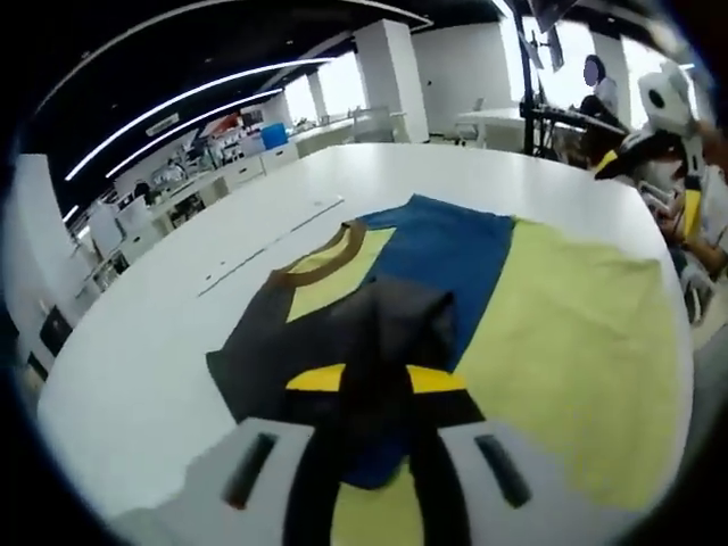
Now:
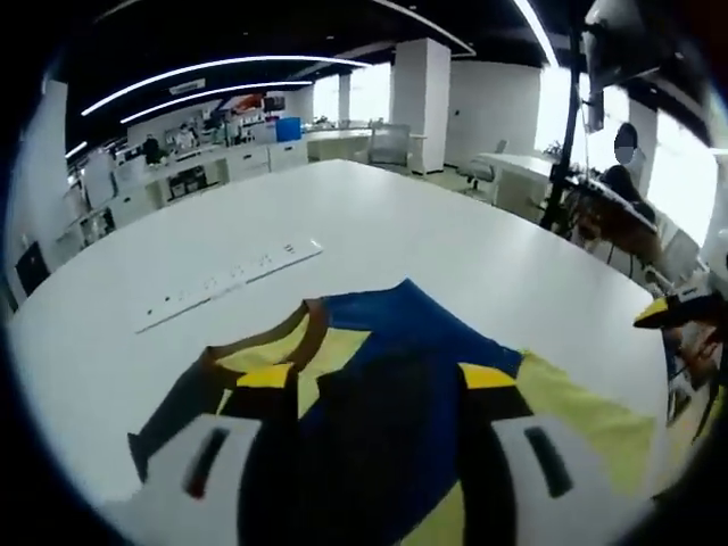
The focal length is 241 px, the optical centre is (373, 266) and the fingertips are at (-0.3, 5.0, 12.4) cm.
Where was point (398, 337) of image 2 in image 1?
[418, 225]
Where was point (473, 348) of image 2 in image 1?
[475, 220]
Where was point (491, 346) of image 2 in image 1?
[489, 217]
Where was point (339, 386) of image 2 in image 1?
[381, 261]
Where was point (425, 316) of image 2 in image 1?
[435, 210]
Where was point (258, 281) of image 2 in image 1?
[301, 227]
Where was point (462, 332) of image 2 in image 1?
[465, 213]
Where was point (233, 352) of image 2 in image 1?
[297, 264]
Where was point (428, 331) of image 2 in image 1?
[439, 218]
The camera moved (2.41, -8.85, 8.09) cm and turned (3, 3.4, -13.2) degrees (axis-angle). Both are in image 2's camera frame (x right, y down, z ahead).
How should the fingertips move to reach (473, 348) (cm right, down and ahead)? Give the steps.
Same point in image 1: (475, 220)
Lens distortion: too large to triangulate
Depth ≈ 19.5 cm
Right of the camera ≈ 9.1 cm
Down from the camera ≈ 7.4 cm
From the fingertips = (right, down, depth) - fingertips = (9.1, 7.4, 19.5) - (-0.3, 5.0, 12.4) = (9.4, 2.4, 7.1) cm
Would closing now pinch that exact spot? no
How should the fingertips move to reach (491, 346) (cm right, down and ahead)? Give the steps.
Same point in image 1: (489, 217)
Lens distortion: too large to triangulate
Depth ≈ 19.4 cm
Right of the camera ≈ 10.9 cm
Down from the camera ≈ 7.3 cm
From the fingertips = (right, down, depth) - fingertips = (10.9, 7.3, 19.4) - (-0.3, 5.0, 12.4) = (11.2, 2.3, 7.0) cm
Would closing now pinch that exact spot? no
